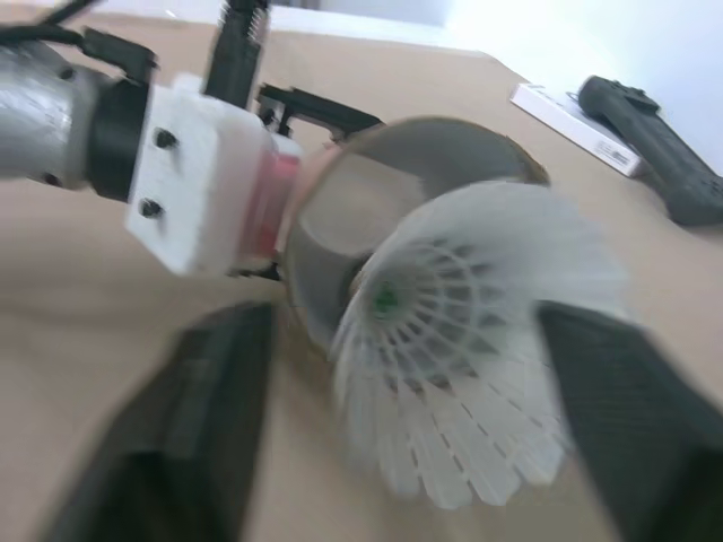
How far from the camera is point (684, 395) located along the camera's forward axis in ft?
0.21

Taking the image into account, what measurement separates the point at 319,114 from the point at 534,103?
0.45m

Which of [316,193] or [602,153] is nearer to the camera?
[316,193]

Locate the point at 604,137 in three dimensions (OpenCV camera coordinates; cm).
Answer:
(27.6, -15.6, 50.0)

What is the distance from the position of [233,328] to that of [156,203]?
66mm

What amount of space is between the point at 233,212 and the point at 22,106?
0.09 m

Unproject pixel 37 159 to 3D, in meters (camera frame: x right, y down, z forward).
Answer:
(-0.114, -0.040, 0.153)

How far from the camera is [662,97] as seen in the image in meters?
0.52

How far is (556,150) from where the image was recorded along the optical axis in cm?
48.3

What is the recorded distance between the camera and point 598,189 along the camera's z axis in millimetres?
435

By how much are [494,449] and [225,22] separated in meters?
0.14

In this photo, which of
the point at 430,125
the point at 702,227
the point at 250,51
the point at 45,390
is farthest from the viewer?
the point at 702,227

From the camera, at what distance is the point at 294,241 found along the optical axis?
0.11 meters

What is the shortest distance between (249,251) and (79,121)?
0.273ft

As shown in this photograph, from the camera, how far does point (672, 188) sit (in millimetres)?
424

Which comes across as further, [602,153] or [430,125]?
[602,153]

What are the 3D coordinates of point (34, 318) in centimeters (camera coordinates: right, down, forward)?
(-14.1, 2.0, 18.8)

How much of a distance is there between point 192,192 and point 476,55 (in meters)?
0.69

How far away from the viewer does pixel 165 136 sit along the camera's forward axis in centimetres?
12.1

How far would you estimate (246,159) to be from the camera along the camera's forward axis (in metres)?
0.12

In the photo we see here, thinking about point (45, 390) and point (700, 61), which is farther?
point (700, 61)

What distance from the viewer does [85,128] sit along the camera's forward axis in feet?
0.51

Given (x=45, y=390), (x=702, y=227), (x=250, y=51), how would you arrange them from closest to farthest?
(x=250, y=51)
(x=45, y=390)
(x=702, y=227)
